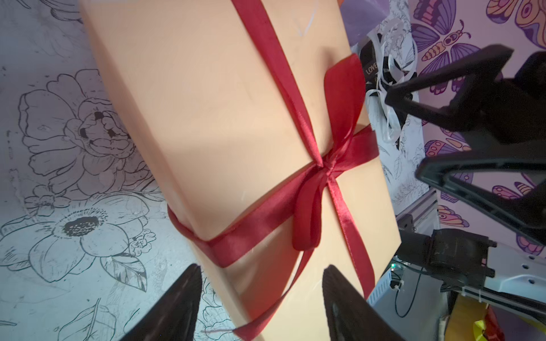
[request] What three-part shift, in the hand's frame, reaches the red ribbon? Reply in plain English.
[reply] My fingers reach the red ribbon once I move 2.0 centimetres to the right, 1.6 centimetres up and 3.6 centimetres forward.
